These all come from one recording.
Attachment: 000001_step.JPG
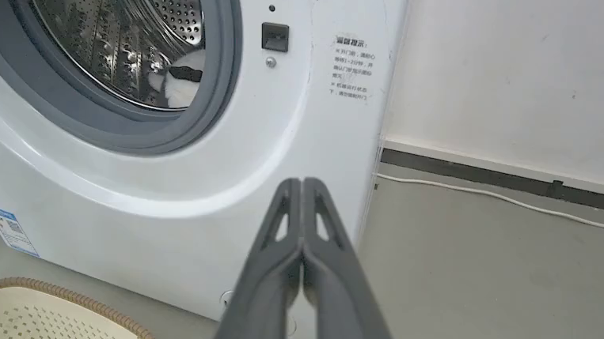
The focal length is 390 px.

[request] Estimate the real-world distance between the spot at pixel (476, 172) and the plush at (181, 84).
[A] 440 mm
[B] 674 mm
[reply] B
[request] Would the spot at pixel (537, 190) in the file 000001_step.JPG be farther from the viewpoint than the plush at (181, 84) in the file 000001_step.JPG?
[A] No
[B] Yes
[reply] B
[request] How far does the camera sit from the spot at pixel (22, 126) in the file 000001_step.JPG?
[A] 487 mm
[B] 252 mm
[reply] A
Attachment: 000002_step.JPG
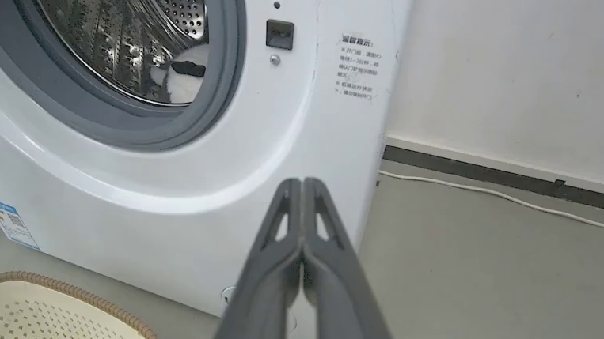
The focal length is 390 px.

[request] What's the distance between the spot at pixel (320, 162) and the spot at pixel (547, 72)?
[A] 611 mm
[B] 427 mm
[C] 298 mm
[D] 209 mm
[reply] A
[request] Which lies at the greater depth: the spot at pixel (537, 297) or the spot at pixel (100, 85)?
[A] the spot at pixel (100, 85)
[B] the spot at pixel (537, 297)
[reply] B
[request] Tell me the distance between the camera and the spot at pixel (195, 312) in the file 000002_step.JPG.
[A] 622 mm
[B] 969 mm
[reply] A
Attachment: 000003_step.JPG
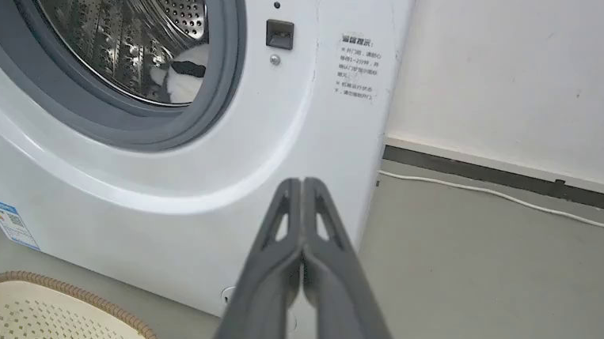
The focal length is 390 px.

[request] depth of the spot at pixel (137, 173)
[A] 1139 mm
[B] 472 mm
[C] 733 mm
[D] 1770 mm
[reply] B
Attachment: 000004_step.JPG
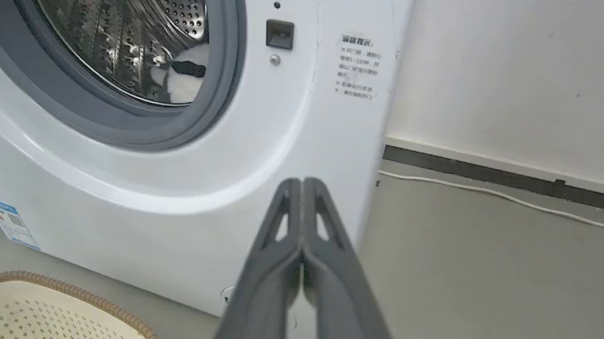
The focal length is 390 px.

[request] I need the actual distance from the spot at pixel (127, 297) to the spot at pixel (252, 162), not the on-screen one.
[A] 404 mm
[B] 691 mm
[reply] A
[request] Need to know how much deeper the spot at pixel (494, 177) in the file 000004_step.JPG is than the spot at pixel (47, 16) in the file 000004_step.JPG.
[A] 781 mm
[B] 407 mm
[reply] B
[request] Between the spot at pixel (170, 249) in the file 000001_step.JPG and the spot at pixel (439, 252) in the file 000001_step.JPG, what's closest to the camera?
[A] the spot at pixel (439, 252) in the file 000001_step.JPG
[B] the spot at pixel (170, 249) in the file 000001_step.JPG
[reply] B
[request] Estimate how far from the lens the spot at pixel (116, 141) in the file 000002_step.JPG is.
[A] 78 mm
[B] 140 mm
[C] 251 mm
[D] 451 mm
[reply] D
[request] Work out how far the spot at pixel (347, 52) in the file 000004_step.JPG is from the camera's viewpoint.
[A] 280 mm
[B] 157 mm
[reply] A
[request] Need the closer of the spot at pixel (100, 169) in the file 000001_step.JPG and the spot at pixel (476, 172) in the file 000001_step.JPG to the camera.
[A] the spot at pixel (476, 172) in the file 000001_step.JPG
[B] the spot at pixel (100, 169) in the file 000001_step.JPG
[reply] B
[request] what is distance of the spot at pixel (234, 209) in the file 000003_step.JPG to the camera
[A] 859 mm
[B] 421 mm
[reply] B
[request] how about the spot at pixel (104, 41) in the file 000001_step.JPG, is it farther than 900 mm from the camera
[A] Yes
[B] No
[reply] B
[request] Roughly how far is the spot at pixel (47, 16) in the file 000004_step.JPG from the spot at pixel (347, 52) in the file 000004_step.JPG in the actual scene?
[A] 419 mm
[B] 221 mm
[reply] A
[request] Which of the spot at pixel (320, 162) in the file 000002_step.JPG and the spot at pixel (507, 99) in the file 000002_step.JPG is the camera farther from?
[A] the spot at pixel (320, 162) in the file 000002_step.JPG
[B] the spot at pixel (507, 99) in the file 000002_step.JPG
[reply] B
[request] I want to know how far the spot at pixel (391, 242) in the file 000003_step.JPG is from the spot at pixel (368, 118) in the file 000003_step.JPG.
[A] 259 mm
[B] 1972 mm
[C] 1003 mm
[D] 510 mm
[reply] D
